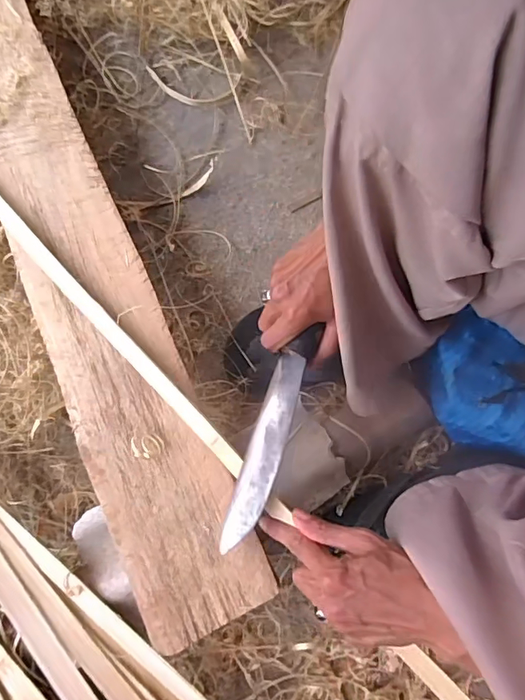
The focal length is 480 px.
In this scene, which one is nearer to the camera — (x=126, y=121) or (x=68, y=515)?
(x=68, y=515)

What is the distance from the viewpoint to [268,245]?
2.112 feet

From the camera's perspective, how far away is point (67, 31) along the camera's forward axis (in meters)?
0.66

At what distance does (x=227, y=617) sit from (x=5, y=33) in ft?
2.32

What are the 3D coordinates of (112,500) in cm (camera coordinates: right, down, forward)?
(-14.5, 14.2, 45.8)

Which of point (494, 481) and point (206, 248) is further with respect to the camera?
point (206, 248)

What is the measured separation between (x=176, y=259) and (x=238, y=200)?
118 millimetres

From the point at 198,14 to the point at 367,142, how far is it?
1.979ft

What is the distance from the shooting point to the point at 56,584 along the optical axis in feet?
1.59

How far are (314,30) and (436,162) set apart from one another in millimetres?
633

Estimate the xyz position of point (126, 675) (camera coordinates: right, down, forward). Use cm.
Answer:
(-13.4, 31.5, 47.0)

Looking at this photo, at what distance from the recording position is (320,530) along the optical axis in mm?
424

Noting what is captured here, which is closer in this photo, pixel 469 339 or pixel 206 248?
pixel 469 339

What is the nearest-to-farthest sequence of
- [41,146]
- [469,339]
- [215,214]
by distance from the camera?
[469,339], [41,146], [215,214]

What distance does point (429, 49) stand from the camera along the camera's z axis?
0.17 meters

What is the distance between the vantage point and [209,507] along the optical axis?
0.46 metres

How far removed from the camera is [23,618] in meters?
0.47

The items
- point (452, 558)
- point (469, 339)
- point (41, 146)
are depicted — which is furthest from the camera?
point (41, 146)

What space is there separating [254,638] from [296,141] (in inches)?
24.90

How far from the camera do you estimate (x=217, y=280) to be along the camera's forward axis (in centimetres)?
62.9

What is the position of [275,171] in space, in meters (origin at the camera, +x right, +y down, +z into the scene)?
(0.016, -0.252, 0.663)

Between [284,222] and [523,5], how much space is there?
50.5cm

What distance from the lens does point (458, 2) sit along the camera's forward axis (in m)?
0.16
